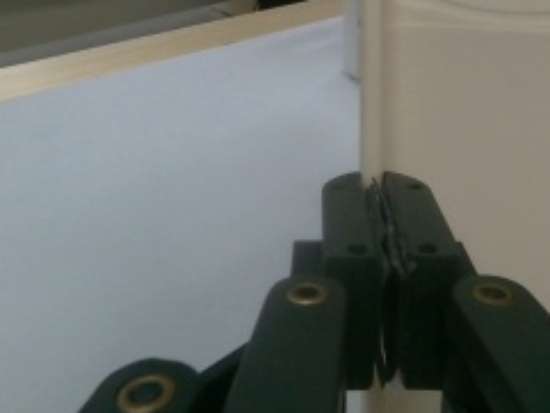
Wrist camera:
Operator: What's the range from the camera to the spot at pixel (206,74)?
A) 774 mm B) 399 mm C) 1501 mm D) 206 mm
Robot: B
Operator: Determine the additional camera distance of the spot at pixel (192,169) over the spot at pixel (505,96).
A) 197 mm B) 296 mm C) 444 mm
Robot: A
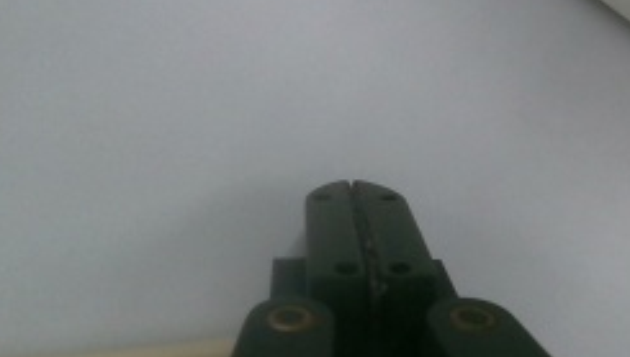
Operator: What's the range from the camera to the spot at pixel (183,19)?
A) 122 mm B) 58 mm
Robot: A
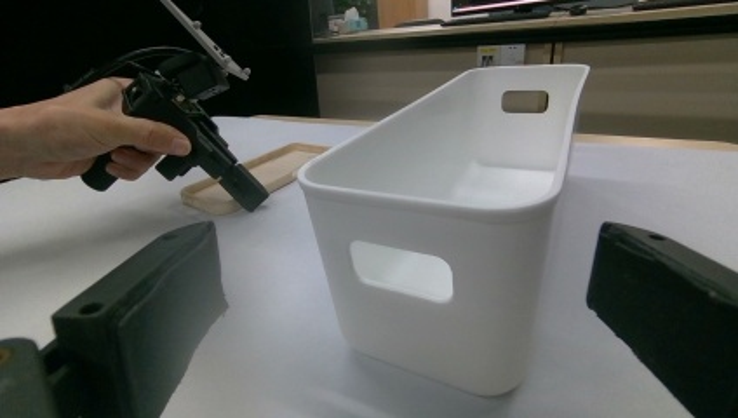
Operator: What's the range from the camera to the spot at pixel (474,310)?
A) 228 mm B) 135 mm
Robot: B
